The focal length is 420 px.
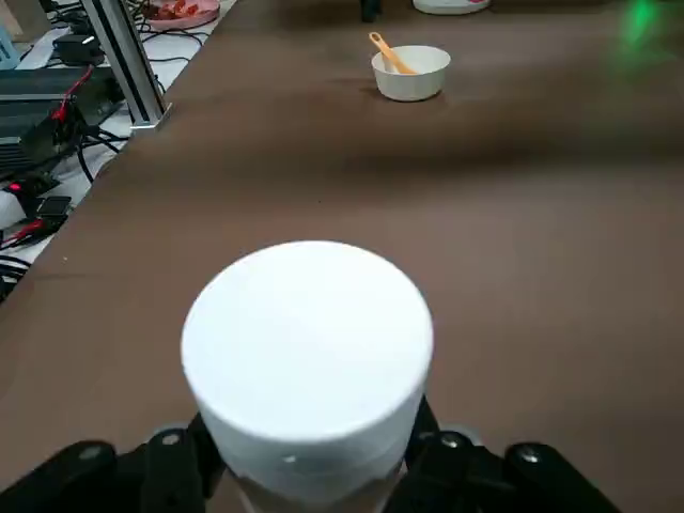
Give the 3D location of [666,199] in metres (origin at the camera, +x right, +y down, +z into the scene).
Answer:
(0.334, -0.065, 0.425)

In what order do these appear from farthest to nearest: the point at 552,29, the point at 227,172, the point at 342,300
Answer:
the point at 552,29 > the point at 227,172 > the point at 342,300

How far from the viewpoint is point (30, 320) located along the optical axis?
0.38 metres

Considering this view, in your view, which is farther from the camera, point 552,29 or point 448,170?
point 552,29

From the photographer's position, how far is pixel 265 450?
83mm

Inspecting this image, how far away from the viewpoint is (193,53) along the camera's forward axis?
34.19 inches

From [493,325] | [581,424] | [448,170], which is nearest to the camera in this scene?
[581,424]

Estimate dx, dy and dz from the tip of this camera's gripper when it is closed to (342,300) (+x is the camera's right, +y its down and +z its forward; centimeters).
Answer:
(0.8, -4.1, -5.6)

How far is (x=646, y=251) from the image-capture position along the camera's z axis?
1.236 ft

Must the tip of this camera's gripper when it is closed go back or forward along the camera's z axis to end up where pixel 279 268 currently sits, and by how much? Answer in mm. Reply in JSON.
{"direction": "back", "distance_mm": 48}

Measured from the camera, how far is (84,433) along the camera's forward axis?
0.30 meters

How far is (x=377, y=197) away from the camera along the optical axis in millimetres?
465

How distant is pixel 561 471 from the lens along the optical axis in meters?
0.09

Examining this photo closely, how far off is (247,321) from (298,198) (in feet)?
1.28

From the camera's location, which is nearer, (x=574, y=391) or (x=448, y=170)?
(x=574, y=391)

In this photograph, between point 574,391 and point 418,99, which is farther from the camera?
point 418,99

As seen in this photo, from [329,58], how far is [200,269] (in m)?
0.56

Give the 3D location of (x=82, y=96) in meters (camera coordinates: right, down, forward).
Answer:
(-0.399, -0.253, 0.628)

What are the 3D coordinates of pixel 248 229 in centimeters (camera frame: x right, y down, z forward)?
(-10.2, -3.6, 44.4)

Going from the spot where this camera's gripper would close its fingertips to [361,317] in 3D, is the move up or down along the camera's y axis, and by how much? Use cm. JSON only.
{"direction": "up", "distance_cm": 3.8}

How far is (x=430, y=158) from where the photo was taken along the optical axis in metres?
0.51

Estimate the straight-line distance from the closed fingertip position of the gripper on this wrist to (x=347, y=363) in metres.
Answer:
0.07

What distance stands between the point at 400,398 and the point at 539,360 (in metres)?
0.27

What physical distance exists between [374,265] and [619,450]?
255 millimetres

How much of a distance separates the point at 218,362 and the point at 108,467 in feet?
0.14

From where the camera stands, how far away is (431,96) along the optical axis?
0.63 metres

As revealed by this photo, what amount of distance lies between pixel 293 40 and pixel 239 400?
939 mm
